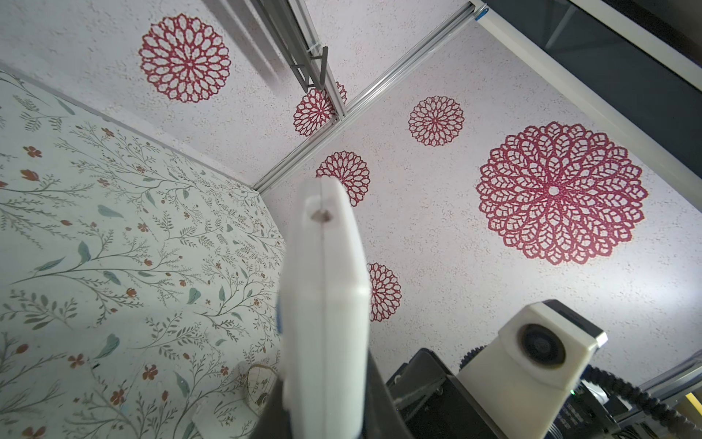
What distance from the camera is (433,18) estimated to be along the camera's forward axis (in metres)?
0.777

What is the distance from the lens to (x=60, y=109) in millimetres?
379

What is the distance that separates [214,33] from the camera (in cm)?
50.0

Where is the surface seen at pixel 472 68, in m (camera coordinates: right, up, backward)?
(0.450, 0.436, -0.772)

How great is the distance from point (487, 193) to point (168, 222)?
799 millimetres

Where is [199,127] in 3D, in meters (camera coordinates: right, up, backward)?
(-0.340, 0.218, -0.641)

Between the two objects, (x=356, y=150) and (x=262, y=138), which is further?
(x=356, y=150)

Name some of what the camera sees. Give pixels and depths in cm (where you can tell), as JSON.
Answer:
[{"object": "remote", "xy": [326, 304]}, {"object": "wall", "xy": [455, 266], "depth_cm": 72.5}]

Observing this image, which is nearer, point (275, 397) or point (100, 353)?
point (275, 397)

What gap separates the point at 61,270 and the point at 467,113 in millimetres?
942

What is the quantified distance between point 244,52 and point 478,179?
27.56 inches

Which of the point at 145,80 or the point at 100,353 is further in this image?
the point at 145,80

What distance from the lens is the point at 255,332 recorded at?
458 millimetres

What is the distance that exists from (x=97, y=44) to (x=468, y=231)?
91.2 centimetres

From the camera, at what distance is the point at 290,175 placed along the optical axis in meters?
0.945

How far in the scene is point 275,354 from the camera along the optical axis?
472mm

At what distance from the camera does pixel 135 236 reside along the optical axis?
0.361 meters

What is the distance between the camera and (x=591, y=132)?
643 mm
